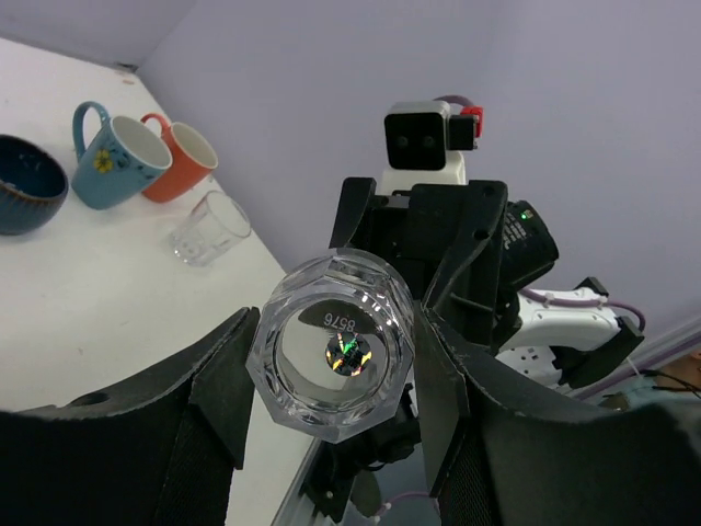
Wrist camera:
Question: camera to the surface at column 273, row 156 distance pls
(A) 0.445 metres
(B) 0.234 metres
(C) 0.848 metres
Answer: C

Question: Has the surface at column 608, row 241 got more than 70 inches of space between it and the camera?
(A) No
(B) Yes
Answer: A

